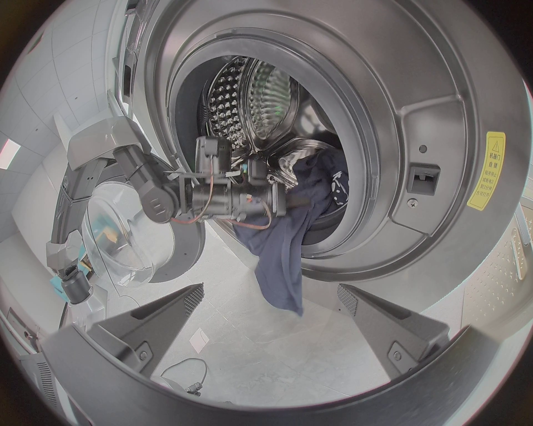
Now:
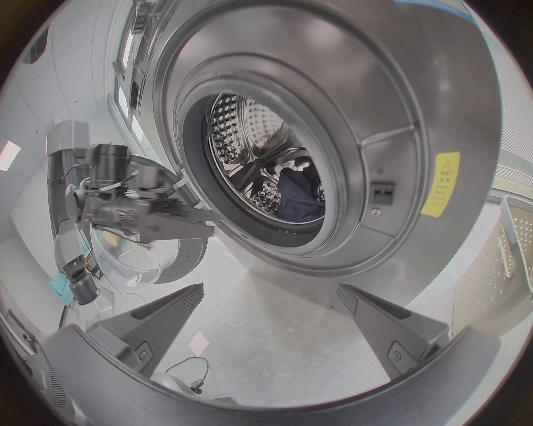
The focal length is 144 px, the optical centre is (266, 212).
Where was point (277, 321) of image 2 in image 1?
[279, 324]
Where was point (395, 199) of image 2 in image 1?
[437, 187]
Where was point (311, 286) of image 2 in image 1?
[318, 289]
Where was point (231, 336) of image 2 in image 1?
[230, 338]
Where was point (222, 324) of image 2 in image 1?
[222, 325]
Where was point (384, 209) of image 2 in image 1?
[421, 200]
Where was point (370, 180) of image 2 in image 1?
[409, 161]
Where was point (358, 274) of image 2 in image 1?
[377, 279]
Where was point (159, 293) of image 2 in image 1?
[155, 294]
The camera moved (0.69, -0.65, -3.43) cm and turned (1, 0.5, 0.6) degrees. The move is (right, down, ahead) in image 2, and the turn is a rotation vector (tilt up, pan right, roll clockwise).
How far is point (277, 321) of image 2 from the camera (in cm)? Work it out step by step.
In image 1: (279, 324)
Lens distortion: too large to triangulate
Depth ≈ 44.6 cm
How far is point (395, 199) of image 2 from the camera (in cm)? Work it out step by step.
In image 1: (437, 187)
Lens distortion: too large to triangulate
Depth ≈ 9.5 cm
